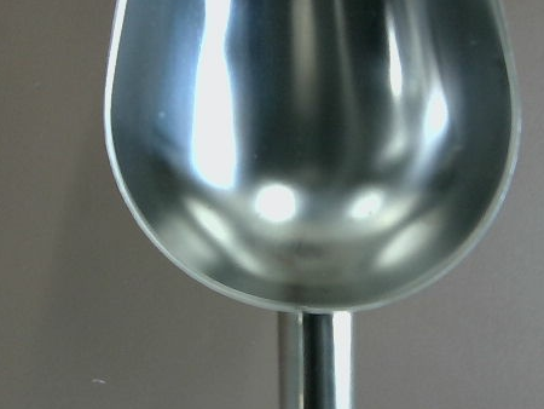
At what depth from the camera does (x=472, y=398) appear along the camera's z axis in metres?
0.282

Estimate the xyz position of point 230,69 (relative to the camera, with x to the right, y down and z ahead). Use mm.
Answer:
(-10, -32, 132)

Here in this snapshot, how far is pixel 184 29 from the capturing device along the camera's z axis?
0.439ft

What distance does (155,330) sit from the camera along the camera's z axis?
0.270 metres

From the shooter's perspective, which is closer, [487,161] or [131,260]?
[487,161]

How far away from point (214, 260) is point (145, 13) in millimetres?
62

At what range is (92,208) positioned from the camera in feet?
0.873

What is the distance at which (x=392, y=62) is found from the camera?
133 millimetres

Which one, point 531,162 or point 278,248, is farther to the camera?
point 531,162

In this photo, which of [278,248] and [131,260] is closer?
[278,248]

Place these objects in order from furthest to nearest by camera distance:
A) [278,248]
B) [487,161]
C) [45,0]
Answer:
[45,0]
[487,161]
[278,248]

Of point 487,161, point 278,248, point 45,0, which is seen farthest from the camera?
point 45,0

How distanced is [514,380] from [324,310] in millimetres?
222

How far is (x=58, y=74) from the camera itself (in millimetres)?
263

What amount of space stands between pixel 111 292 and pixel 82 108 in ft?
0.292

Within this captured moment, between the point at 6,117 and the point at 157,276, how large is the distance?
0.340 ft

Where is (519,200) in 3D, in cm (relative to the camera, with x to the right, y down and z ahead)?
(12.3, -0.2, 28.0)

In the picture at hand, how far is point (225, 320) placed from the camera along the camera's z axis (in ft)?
0.893

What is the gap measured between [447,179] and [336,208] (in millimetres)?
30

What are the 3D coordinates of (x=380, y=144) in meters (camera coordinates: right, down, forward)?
(0.025, -0.014, 0.130)

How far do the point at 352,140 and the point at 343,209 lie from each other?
1.6cm

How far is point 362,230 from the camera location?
0.416ft

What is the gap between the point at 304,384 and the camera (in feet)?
0.331
